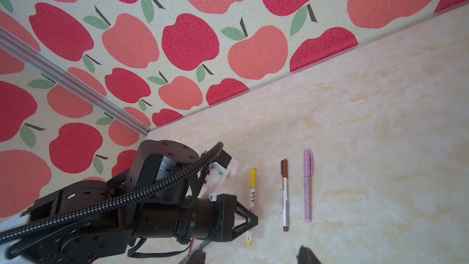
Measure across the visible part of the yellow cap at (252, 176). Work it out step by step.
True span ≈ 4.4 cm
Endpoints: (252, 188), (253, 168)
Apparent span = sqrt((253 - 252)^2 + (188 - 168)^2) = 20 px
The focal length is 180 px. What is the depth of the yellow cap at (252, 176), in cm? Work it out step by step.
Depth = focal length * true span / apparent span = 180 * 4.4 / 20 = 39.6 cm
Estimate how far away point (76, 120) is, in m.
0.696
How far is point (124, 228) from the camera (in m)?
0.203
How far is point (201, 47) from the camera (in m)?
0.548
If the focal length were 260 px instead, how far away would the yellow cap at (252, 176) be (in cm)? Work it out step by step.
Depth = focal length * true span / apparent span = 260 * 4.4 / 20 = 57.2 cm
